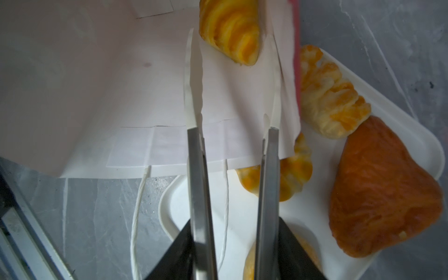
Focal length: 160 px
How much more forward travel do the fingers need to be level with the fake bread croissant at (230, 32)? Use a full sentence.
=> Along the tool axis, the fake bread croissant at (230, 32) sits beyond the tool tip by 0.143 m.
